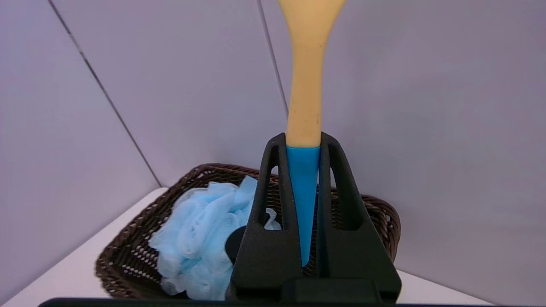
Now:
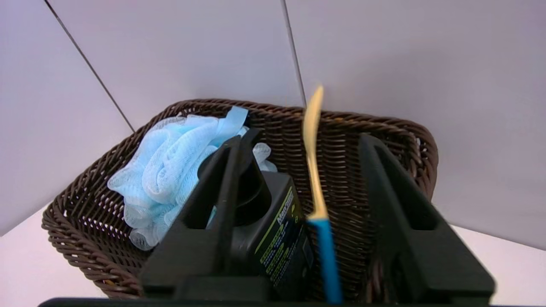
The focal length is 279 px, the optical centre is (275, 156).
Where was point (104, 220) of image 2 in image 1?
[140, 268]
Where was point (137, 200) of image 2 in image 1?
[172, 257]
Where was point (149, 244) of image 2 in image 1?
[176, 290]
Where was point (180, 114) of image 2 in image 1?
[202, 175]
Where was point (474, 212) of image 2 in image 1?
[439, 271]
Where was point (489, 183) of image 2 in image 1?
[447, 250]
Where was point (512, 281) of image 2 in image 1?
out of view
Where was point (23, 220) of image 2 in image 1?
[59, 260]
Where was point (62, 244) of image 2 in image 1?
[112, 291]
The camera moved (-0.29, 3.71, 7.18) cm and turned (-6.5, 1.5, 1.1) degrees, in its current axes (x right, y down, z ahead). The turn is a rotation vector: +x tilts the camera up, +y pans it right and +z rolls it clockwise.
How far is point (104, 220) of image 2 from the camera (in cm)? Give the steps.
In image 1: (140, 268)
Lens distortion: small
With the camera's turn undone = (140, 268) rotated by (6.5, -1.5, -1.1) degrees = (138, 236)
Disparity in x = 138 - 104 = 34 px
Pixels from centre = 138 - 275 = -137 px
Depth = (focal length * move right - pixels from centre * move ahead) / disparity = (279 * (-0.29) - (-137) * 7.18) / 34 = (-80.91 - (-983.66)) / 34 = 902.75 / 34 = 26.6 cm
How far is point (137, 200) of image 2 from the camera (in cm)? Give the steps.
In image 1: (172, 257)
Lens distortion: small
With the camera's turn undone = (172, 257) rotated by (6.5, -1.5, -1.1) degrees = (169, 225)
Disparity in x = 169 - 137 = 32 px
Pixels from centre = 169 - 275 = -106 px
Depth = (focal length * move right - pixels from centre * move ahead) / disparity = (279 * (-0.29) - (-106) * 7.18) / 32 = (-80.91 - (-761.08)) / 32 = 680.17 / 32 = 21.3 cm
